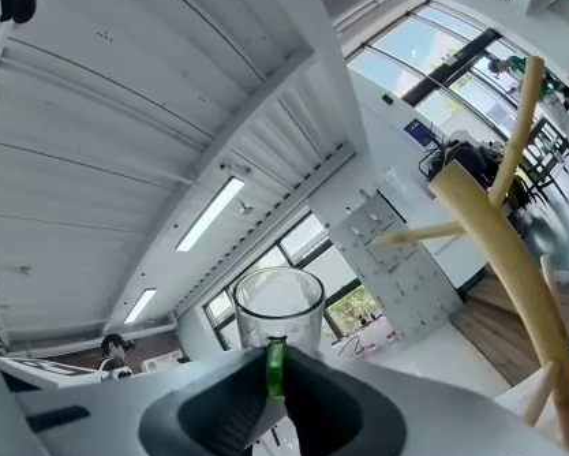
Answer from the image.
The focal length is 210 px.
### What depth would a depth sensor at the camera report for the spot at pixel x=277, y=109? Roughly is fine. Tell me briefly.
Approximately 209 cm.

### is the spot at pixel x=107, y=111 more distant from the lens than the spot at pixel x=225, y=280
no

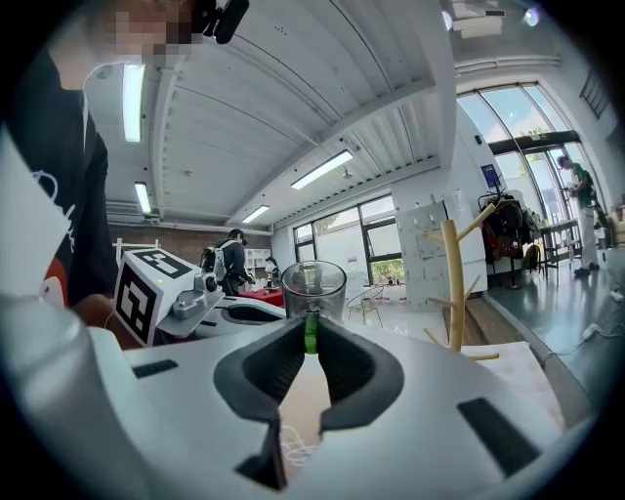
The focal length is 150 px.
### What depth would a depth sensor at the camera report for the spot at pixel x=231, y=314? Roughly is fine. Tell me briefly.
Approximately 14 cm.

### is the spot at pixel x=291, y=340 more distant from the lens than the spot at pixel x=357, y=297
no

